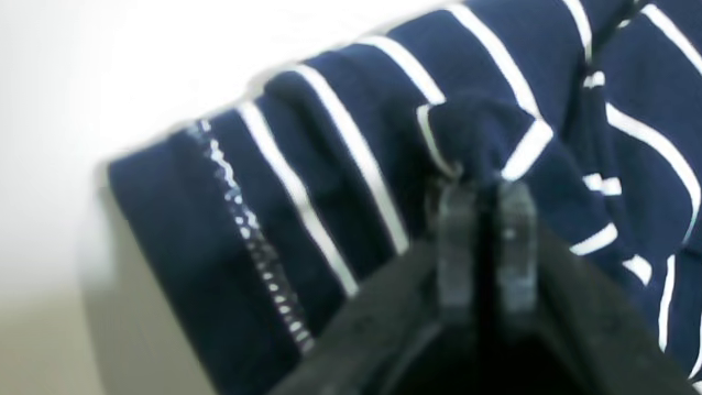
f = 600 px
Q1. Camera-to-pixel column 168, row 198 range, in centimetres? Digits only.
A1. 14.3

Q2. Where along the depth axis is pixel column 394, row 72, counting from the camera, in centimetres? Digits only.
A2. 14.5

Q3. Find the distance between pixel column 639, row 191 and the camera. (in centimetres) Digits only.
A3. 15.4

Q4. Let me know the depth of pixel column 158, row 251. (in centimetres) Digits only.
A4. 14.4

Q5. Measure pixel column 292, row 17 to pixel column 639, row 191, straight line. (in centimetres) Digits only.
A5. 10.0

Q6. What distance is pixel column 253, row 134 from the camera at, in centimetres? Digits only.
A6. 14.4

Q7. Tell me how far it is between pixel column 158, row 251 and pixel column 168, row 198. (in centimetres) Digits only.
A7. 1.2

